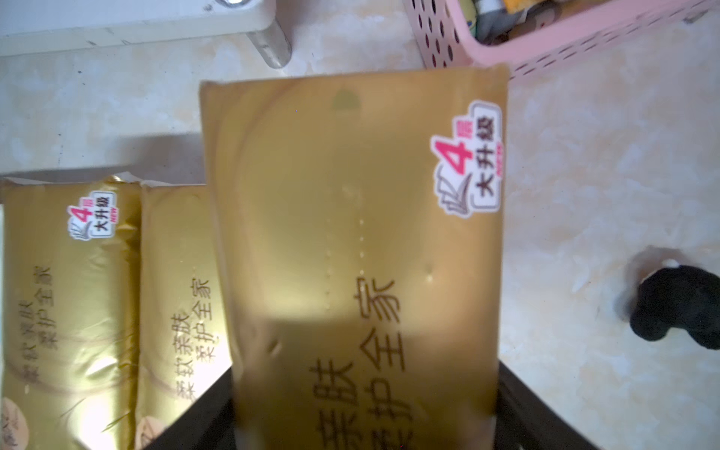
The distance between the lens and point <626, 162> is 0.20 m.
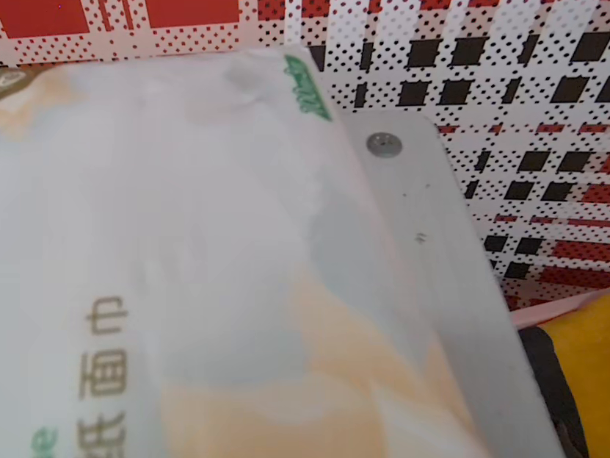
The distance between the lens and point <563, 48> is 0.40 m.
